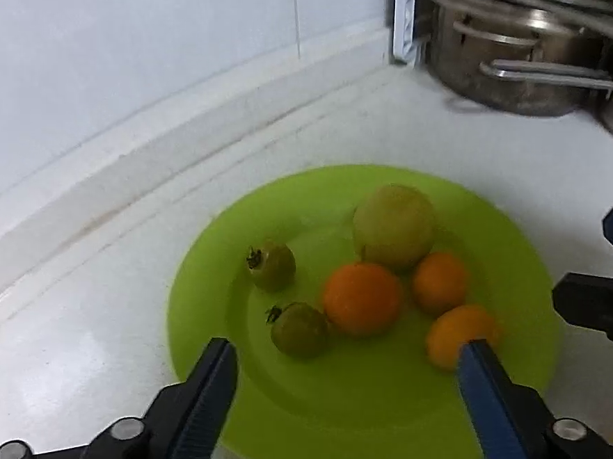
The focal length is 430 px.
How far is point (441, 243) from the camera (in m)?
0.270
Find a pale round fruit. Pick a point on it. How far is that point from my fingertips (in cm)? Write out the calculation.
Where the fingertips would meet: pixel (347, 347), depth ≈ 13.1 cm
Pale round fruit: pixel (393, 220), depth ≈ 23.2 cm
Ahead = object depth - fingertip depth = 23.2 - 13.1 = 10.1 cm
Right of the fingertips ≈ 2.5 cm
Down from the fingertips ≈ -4.3 cm
Straight-line distance = sqrt(ahead^2 + right^2 + down^2) = sqrt(10.1^2 + 2.5^2 + (-4.3)^2) = 11.3 cm
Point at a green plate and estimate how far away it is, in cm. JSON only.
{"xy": [358, 419], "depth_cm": 19.4}
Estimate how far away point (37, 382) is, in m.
0.202
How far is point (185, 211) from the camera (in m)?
0.307
